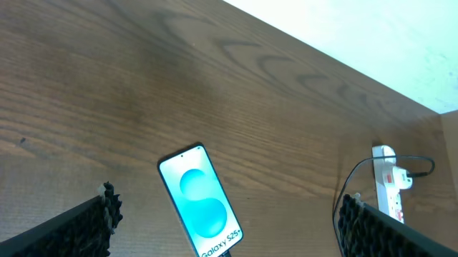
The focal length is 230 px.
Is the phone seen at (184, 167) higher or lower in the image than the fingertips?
In the image, the phone seen at (184, 167) appears higher than the fingertips.

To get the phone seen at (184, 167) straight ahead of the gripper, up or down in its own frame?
In the gripper's frame, pointing straight at the phone seen at (184, 167) requires the gripper to move down.

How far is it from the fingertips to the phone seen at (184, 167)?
The fingertips are 24.6 cm from the phone seen at (184, 167).

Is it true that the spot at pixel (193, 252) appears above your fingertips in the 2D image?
No.

